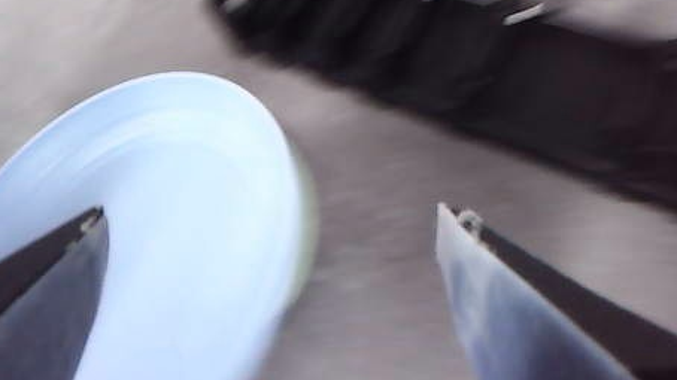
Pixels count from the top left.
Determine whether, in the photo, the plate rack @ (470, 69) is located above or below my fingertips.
The plate rack @ (470, 69) appears above the fingertips in the photo.
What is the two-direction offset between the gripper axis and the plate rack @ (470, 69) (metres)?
You'd move 0.13 m to the right and 0.09 m down.
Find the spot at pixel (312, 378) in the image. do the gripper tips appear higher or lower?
In the image, the gripper tips appear higher than the spot at pixel (312, 378).
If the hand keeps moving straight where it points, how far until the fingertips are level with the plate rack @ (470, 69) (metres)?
Estimated 0.34 m.
